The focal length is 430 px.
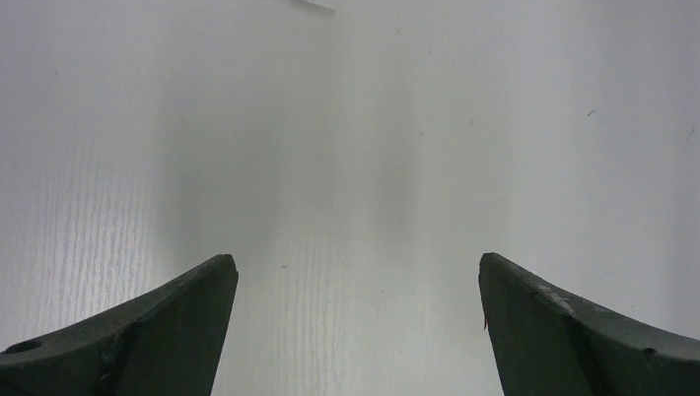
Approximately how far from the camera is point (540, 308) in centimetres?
9.7

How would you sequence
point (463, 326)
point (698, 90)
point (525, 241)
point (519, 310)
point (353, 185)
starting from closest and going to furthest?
point (519, 310), point (353, 185), point (463, 326), point (525, 241), point (698, 90)

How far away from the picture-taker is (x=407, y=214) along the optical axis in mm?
286

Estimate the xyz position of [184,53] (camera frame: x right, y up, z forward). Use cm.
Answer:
(-9.1, 8.0, 24.0)

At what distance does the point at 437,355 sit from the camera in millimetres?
292

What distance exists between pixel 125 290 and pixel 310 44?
17.6 cm

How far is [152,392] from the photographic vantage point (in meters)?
0.089

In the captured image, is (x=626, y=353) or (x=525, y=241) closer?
(x=626, y=353)

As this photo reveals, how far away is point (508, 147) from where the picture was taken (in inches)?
12.55

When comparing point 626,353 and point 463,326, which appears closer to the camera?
point 626,353

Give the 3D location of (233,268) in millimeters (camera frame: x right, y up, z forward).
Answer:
(-40, -24, 148)

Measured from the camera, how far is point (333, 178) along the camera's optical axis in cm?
26.8

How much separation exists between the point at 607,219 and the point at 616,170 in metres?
0.043

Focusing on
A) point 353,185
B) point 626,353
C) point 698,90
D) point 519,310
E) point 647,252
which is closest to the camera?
point 626,353

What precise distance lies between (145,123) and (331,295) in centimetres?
14.5

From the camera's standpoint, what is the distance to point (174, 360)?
100 millimetres

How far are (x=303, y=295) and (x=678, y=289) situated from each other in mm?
364

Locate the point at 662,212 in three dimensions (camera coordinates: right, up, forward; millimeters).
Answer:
(289, -13, 382)

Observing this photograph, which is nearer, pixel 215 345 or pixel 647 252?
pixel 215 345

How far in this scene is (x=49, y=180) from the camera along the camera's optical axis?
8.46 inches

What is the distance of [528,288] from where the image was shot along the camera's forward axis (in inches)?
4.15

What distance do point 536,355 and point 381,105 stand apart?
0.685ft

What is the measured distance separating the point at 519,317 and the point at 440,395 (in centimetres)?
21.3
